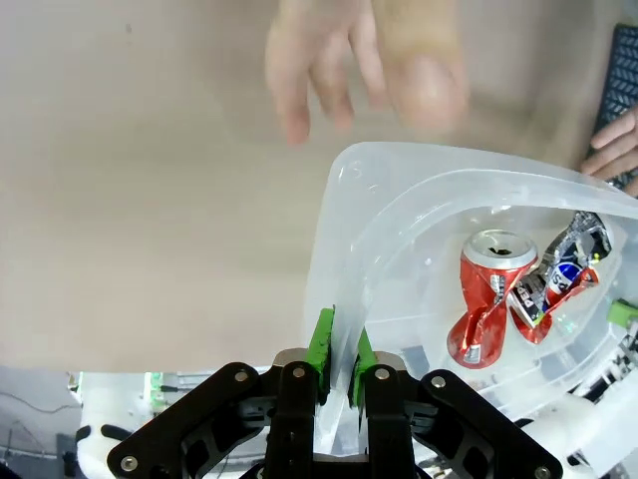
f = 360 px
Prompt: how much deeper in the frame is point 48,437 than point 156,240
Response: 58.4 inches more distance.

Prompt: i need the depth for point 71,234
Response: Around 12.3 inches.

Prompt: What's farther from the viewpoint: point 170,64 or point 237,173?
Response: That would be point 237,173.

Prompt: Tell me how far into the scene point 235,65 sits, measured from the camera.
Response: Looks like 10.7 inches.

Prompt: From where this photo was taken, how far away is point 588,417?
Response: 21.5 inches.

